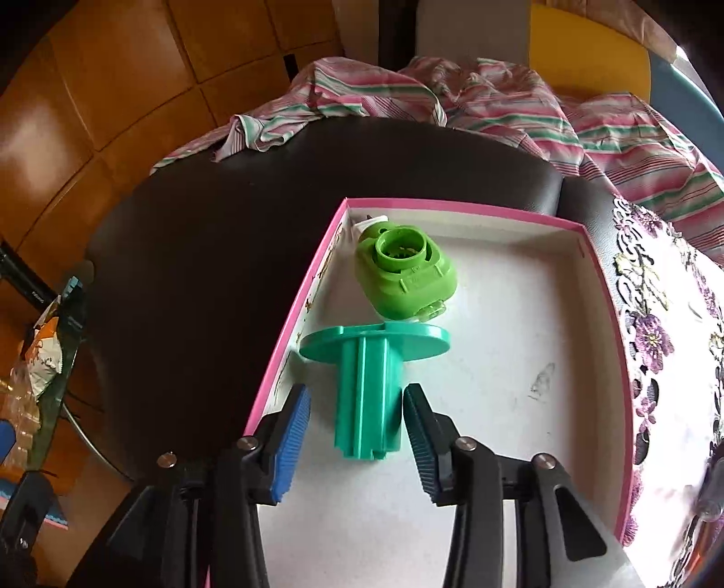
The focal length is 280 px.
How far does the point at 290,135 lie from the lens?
38.0 centimetres

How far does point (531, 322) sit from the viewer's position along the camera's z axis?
149 millimetres

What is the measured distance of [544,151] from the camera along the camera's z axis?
329 millimetres

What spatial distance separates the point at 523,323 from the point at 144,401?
288 mm

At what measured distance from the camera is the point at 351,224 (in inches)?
8.05

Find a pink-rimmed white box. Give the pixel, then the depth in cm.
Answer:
(456, 211), 17.8 cm

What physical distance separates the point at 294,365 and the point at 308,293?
4.3 cm

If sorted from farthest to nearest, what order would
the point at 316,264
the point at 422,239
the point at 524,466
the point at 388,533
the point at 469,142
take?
the point at 469,142
the point at 316,264
the point at 422,239
the point at 388,533
the point at 524,466

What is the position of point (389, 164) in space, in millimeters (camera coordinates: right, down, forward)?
(38, -174, 284)

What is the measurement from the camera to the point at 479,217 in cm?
17.5

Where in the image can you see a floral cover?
(655, 339)

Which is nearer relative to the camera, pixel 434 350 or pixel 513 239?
pixel 434 350

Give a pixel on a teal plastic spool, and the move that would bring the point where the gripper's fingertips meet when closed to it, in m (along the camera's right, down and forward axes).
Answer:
[370, 389], offset (0.005, -0.005, -0.014)

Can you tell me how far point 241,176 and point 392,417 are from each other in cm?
38.2

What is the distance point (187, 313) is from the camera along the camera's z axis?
21.4cm

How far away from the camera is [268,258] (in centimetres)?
22.9

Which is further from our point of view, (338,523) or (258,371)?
(258,371)

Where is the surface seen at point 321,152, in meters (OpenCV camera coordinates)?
(-0.047, -0.224, 0.331)

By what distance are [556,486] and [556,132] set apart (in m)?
0.552

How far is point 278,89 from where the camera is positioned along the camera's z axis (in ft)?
2.578
